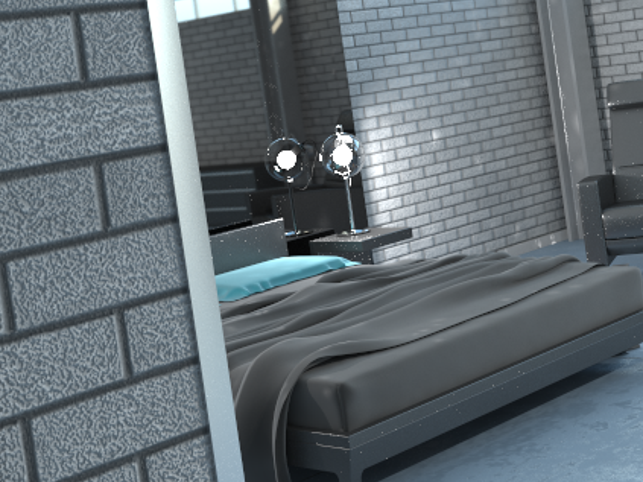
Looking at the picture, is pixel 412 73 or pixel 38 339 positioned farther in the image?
pixel 412 73

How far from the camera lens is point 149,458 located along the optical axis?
133 centimetres

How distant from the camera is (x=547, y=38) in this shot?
29.9ft

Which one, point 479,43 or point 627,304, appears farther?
point 479,43

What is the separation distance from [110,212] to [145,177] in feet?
0.18

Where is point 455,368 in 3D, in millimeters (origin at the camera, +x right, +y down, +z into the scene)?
(468, 443, 4773)

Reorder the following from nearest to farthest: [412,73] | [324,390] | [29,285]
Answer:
1. [29,285]
2. [324,390]
3. [412,73]

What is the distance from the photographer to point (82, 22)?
4.18 feet

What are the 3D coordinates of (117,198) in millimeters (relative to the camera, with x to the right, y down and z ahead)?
(-197, -42, 1304)

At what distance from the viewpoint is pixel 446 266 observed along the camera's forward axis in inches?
232

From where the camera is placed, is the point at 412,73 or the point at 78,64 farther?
the point at 412,73

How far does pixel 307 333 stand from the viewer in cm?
497

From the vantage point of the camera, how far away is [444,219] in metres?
8.52

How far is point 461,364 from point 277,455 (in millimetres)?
739

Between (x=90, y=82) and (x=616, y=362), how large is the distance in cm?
483

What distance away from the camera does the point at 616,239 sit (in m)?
7.20

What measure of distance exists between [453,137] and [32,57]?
24.5ft

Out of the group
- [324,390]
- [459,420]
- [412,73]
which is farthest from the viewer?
[412,73]

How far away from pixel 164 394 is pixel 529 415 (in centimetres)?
402

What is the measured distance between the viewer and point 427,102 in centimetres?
841

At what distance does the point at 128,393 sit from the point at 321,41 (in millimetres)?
6379

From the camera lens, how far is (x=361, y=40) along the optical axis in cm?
800

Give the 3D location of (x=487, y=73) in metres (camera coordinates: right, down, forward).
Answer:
(1.09, -1.10, 8.83)
